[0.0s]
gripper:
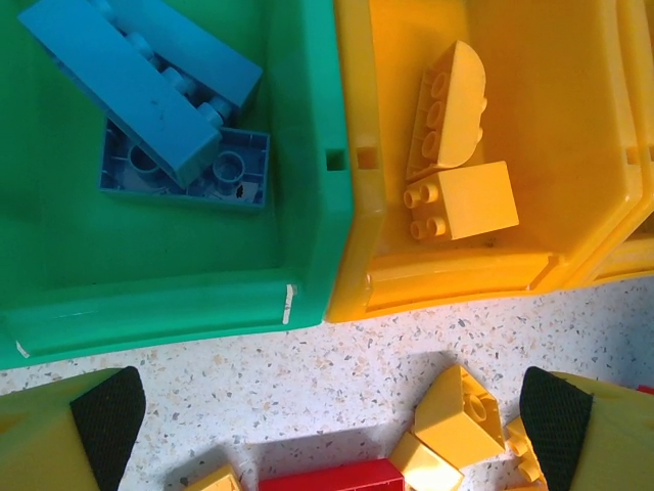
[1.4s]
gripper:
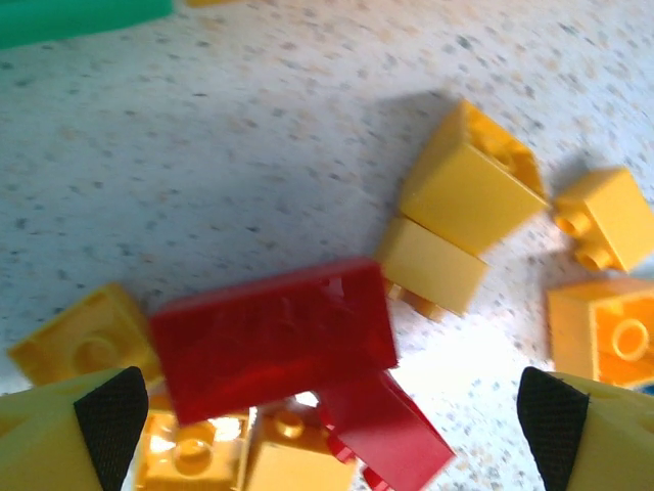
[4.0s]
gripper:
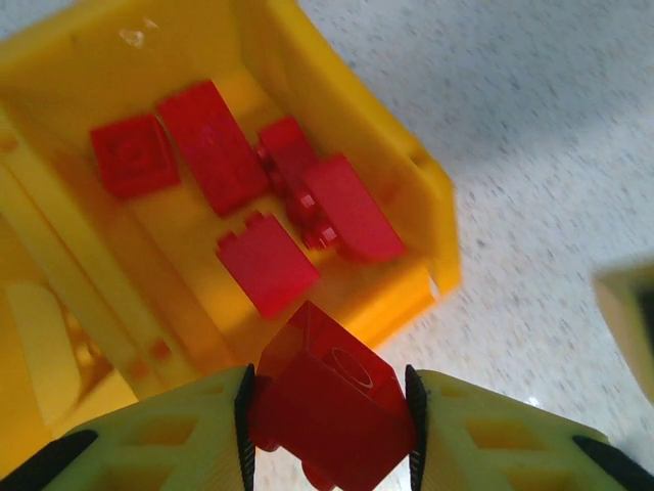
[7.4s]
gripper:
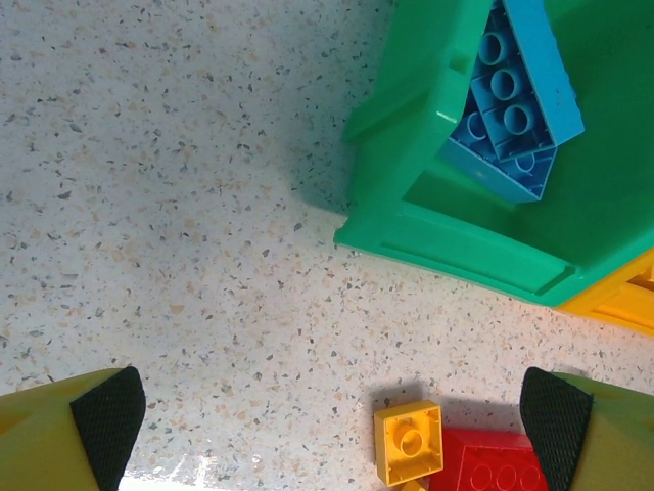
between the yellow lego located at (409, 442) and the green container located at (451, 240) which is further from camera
The yellow lego.
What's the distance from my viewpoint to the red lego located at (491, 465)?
7.6 inches.
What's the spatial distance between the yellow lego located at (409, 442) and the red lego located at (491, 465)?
1.7 inches.
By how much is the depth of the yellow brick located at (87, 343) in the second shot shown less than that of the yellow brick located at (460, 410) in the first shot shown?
2.7 inches.
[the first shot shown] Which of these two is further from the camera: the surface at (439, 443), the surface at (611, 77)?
The surface at (439, 443).
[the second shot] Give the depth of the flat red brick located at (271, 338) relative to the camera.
4.3 inches.
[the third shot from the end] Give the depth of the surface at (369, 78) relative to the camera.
5.1 inches.
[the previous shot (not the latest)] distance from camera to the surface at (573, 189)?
9.3 inches.
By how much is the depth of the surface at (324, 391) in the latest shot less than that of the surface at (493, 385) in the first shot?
1.4 inches.
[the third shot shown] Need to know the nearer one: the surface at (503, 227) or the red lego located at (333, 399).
The red lego located at (333, 399).
